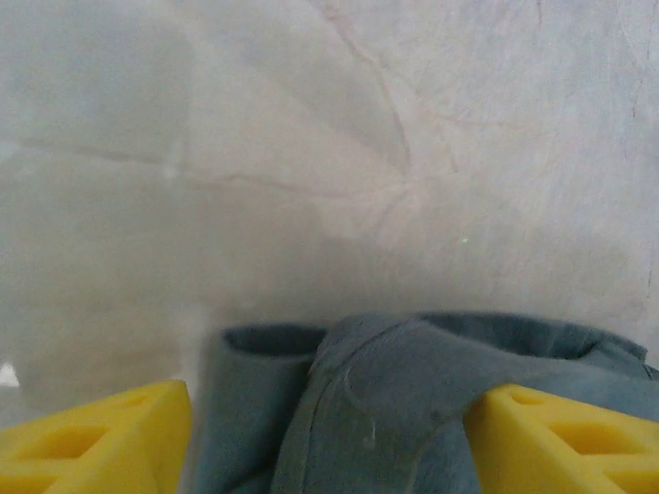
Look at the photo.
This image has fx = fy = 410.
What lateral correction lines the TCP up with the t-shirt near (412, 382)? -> 1.8 cm right
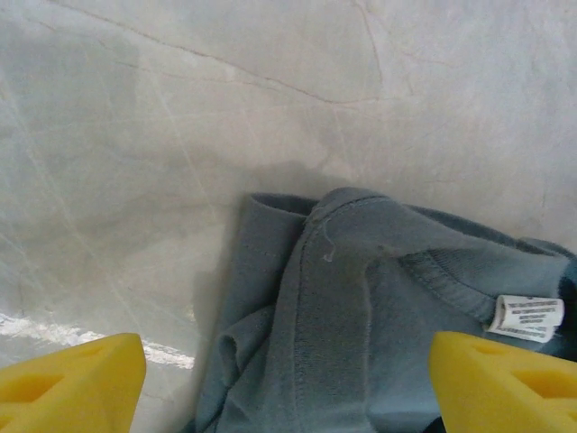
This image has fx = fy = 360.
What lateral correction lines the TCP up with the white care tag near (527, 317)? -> 9.0 cm right
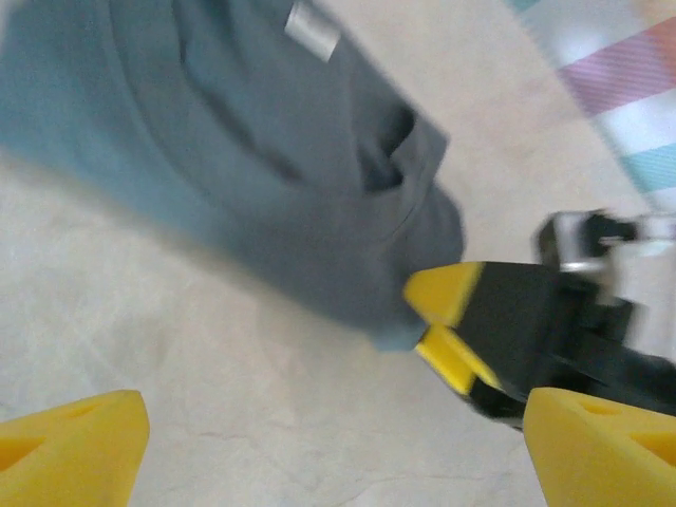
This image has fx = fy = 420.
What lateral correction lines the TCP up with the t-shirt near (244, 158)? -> 4.5 cm left
